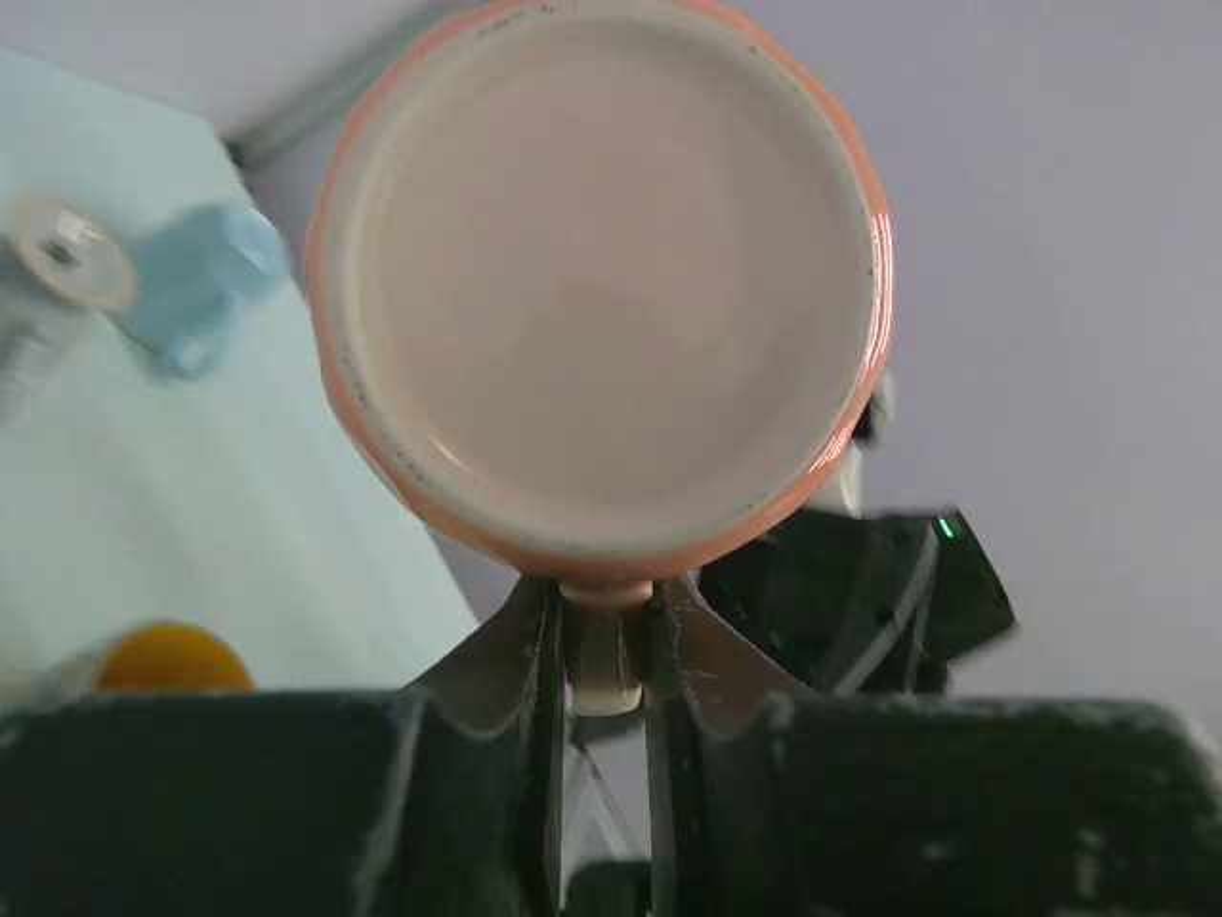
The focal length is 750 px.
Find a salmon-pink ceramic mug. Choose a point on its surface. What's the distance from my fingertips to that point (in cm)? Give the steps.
Where the fingertips would meet: at (608, 553), depth: about 14.9 cm
Salmon-pink ceramic mug: at (600, 247), depth: about 10.1 cm
Ahead = object depth - fingertip depth = 10.1 - 14.9 = -4.8 cm
Right of the fingertips: about 0.0 cm
Down from the fingertips: about -4.7 cm
Total distance = sqrt(ahead^2 + right^2 + down^2) = sqrt((-4.8)^2 + 0.0^2 + (-4.7)^2) = 6.7 cm
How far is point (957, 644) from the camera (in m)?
0.36
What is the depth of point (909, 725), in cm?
3.3
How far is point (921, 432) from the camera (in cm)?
74.9
